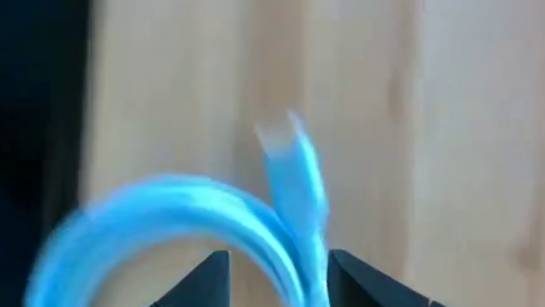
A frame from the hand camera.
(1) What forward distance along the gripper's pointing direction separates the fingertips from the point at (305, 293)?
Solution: 3 cm
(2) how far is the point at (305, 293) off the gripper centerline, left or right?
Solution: Right by 1 cm
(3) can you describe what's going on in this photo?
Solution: a shiny, light blue curved strand is bunched up between two dark gripper fingers at the bottom of the view. behind it is a pale wooden surface with visible grain, and there's a very dark area along the left side. the picture is pretty blurry.
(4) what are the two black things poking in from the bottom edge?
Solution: they look like the fingers of the gripper.
